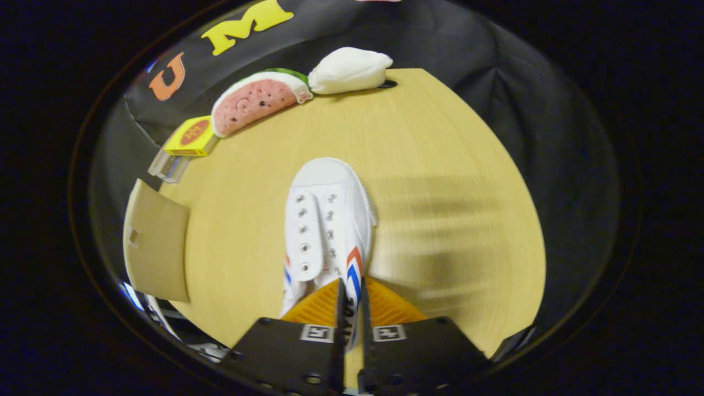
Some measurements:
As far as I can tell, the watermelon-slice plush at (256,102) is 29.8 cm from the camera.
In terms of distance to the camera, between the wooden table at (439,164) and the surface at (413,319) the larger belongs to the wooden table at (439,164).
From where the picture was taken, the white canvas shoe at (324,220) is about 15.7 cm away.
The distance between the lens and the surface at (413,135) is 23.1 cm.
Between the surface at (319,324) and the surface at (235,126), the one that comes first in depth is the surface at (319,324).
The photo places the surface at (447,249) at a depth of 15.1 cm.
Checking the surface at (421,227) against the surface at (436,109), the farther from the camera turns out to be the surface at (436,109).
